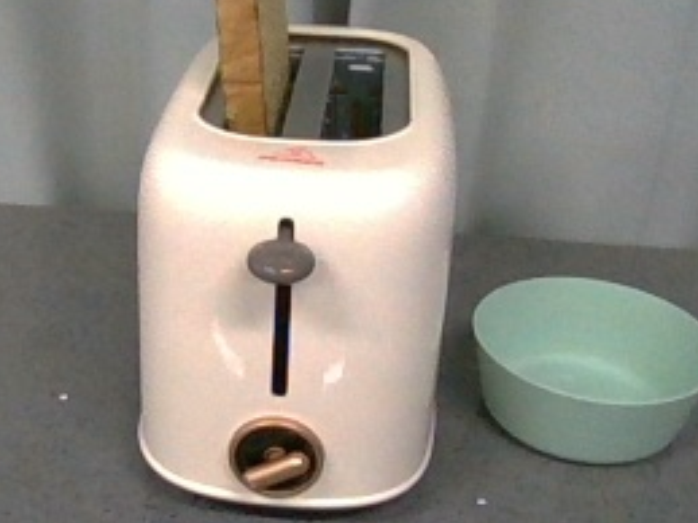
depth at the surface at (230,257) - 40.2 centimeters
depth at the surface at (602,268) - 73.4 centimeters
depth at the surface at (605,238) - 76.4 centimeters
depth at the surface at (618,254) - 75.3 centimeters
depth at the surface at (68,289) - 65.3 centimeters
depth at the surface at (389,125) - 45.5 centimeters
